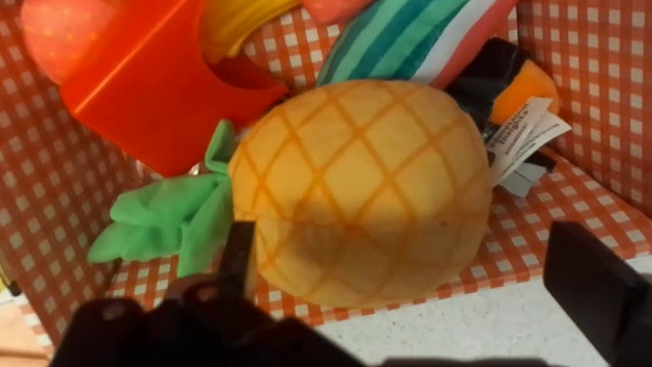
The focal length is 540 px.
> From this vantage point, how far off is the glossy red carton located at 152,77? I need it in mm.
195mm
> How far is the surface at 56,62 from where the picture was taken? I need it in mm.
202mm
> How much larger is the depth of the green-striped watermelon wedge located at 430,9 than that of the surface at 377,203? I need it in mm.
40mm
